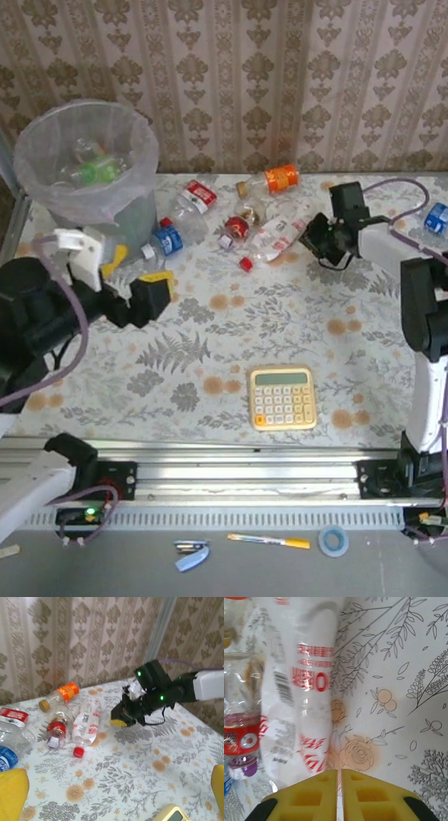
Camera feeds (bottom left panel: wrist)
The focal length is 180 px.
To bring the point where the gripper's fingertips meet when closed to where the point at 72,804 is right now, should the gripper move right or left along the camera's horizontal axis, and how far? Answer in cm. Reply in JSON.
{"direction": "left", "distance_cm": 9.6}

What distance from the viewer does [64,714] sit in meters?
0.587

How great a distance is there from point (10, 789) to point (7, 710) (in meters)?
0.552

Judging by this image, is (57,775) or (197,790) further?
(197,790)

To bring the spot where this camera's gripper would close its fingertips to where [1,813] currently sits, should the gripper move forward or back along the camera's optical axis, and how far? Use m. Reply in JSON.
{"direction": "back", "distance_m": 0.019}

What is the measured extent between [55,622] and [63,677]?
21.4 centimetres

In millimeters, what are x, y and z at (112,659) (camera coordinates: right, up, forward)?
(4, 228, 837)

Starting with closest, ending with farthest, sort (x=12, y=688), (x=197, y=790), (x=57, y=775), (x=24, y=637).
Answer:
(x=57, y=775)
(x=197, y=790)
(x=24, y=637)
(x=12, y=688)

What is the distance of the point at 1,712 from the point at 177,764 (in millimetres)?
561

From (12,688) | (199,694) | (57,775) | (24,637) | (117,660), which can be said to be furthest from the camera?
(117,660)

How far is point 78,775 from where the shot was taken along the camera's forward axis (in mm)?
481

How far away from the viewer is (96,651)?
753 mm

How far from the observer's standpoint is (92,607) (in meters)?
0.623

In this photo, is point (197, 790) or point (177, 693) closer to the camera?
point (177, 693)

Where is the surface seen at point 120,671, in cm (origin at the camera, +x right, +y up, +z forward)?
(4.2, 18.8, 92.3)

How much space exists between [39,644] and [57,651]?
68 millimetres

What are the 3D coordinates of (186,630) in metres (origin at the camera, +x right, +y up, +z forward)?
(0.330, 0.344, 0.789)

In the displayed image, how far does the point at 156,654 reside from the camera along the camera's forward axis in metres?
0.950

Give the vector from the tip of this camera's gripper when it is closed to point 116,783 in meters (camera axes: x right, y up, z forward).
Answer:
(0.007, -0.165, 0.389)

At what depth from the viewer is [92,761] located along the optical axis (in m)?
0.521

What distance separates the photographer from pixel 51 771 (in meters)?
0.475

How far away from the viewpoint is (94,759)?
528 mm

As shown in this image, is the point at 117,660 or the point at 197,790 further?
the point at 117,660

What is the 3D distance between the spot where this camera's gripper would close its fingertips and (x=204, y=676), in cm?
35.7

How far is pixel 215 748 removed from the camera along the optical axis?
0.657 meters

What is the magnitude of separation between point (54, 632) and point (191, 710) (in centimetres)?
68.9

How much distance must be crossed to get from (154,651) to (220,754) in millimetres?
579
